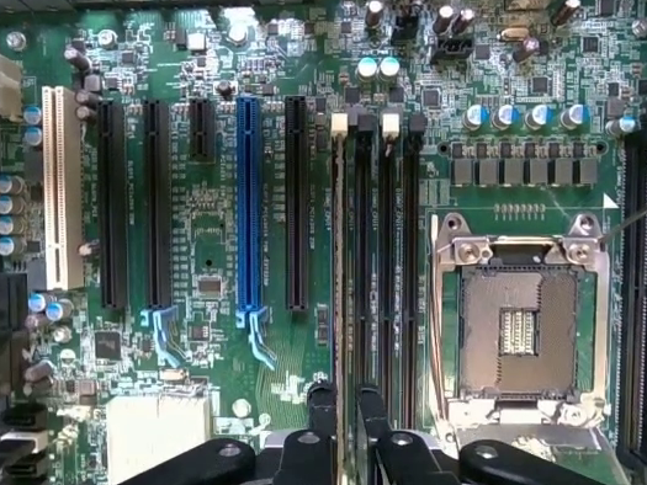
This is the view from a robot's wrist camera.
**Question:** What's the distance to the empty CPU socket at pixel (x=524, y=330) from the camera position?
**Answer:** 8.3 in

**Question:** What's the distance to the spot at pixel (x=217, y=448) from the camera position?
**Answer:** 3.9 in

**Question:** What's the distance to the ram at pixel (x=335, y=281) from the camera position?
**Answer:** 8.3 in

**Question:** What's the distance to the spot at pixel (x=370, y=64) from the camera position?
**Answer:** 8.0 in

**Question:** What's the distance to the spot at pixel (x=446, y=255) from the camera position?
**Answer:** 8.3 in

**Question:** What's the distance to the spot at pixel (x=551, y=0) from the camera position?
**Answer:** 8.0 in

